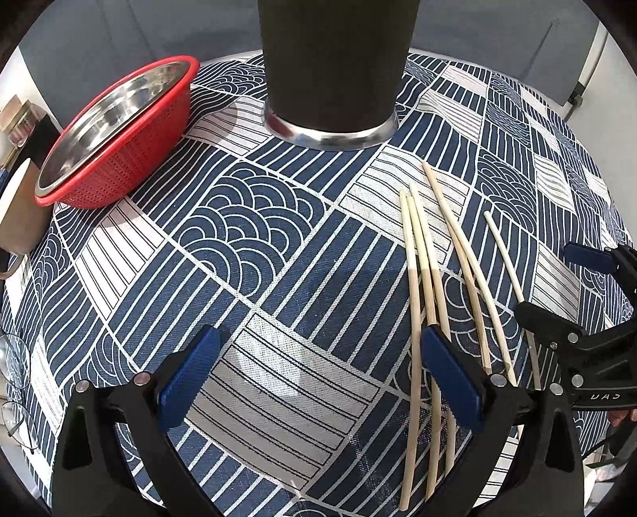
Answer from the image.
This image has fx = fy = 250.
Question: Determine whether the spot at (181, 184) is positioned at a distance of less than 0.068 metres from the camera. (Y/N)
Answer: N.

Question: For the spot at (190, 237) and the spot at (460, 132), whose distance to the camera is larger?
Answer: The spot at (460, 132).

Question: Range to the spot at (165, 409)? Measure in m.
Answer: ~0.055 metres.

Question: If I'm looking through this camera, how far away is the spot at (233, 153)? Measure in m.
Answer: ~0.163 metres.

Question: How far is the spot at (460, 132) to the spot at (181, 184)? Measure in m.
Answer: ~0.249 metres.

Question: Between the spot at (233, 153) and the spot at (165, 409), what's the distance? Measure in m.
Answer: ~0.166 metres.

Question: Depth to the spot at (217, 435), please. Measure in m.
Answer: ~0.093 metres.

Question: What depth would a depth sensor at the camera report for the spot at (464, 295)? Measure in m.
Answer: ~0.125 metres.

